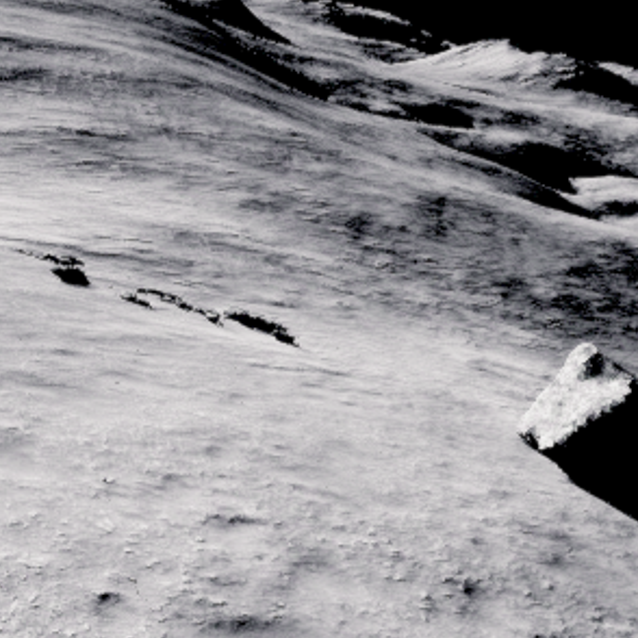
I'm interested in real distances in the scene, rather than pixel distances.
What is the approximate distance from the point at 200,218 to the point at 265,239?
13.5 ft

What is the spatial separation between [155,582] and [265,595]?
122 cm

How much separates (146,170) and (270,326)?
109 ft

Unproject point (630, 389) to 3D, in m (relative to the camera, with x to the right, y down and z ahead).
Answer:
(6.12, 1.49, 14.50)

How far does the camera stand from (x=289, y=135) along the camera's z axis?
77.1 meters

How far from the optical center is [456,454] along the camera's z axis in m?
13.6

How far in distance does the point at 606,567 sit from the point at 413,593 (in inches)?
167

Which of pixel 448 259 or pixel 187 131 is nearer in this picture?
pixel 448 259

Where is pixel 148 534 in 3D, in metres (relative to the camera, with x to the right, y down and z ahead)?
(-1.93, 2.45, 7.45)

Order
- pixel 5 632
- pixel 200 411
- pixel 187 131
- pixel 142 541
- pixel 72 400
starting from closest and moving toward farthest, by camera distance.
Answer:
pixel 5 632
pixel 142 541
pixel 72 400
pixel 200 411
pixel 187 131

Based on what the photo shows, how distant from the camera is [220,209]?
4481 centimetres

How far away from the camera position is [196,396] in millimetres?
12320

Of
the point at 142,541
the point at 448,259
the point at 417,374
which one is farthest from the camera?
the point at 448,259

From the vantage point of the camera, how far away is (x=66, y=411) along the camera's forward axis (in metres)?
9.88

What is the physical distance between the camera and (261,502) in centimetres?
909

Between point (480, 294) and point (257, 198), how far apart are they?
16.8 metres

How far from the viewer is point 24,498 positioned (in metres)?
7.33

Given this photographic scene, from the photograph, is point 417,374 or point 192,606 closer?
point 192,606

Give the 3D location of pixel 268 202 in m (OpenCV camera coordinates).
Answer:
(-3.80, -7.94, 50.44)

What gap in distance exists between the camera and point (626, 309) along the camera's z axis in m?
53.9

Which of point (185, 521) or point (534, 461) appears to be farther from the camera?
point (534, 461)

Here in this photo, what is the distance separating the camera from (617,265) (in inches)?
2532

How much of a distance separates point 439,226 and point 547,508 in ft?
158
